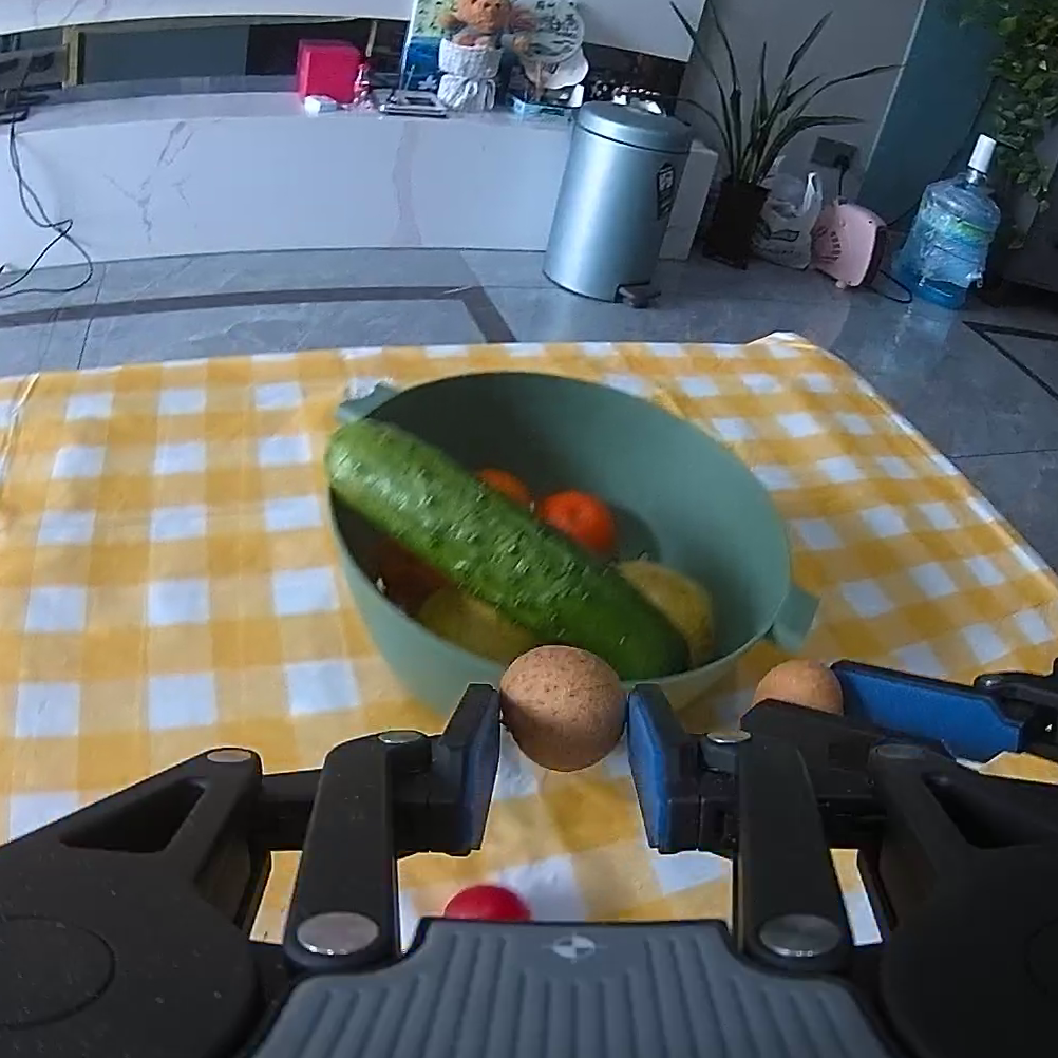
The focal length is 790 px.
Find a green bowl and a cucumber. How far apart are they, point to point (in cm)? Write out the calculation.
Green bowl: at (687, 505), depth ≈ 40.1 cm
Cucumber: at (400, 482), depth ≈ 27.8 cm
Offset in the image plane ≈ 12.1 cm
Depth offset = 40.1 - 27.8 = 12.3 cm
Distance = sqrt(offset in the image plane^2 + depth offset^2) = sqrt(12.1^2 + 12.3^2) = 17.3 cm
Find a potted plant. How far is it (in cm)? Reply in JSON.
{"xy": [758, 124], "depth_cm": 185.4}
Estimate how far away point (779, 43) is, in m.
1.891
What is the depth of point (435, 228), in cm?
167.9
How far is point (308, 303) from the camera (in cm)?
141.6
